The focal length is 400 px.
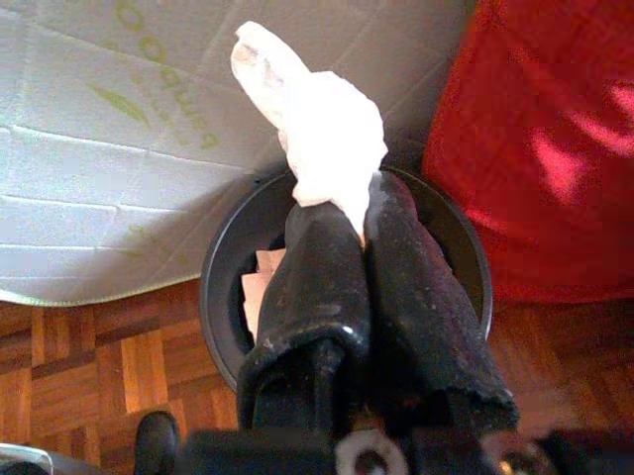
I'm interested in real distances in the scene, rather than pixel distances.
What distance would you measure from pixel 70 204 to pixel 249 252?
0.202m

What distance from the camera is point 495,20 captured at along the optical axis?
24.3 cm

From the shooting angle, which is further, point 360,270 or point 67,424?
point 67,424

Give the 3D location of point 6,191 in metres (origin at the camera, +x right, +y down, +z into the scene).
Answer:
(-0.301, -0.039, 0.380)

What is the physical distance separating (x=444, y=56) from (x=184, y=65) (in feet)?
0.757

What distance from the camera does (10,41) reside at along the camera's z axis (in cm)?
25.8

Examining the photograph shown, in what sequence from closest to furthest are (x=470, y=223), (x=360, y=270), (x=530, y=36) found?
(x=360, y=270), (x=530, y=36), (x=470, y=223)

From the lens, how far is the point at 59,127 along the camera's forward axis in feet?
1.082

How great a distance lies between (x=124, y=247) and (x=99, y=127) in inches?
9.71

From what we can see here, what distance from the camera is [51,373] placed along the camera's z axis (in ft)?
2.329

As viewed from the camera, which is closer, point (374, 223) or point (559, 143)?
point (374, 223)

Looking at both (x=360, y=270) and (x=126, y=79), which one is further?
(x=126, y=79)

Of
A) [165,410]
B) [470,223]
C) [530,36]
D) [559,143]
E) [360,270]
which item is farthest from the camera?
[165,410]

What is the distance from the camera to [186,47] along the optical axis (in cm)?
29.4

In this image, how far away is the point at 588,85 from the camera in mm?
233

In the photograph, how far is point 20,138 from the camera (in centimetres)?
32.8

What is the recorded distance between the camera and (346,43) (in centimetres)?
32.0

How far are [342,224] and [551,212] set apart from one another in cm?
37.4

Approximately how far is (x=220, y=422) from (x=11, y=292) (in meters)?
0.376

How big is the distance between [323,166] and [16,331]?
2.951 ft

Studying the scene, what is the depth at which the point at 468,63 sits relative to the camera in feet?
0.947

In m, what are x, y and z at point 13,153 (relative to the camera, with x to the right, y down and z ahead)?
(-0.264, -0.067, 0.341)

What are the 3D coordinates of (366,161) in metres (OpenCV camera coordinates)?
(0.010, -0.014, 0.082)
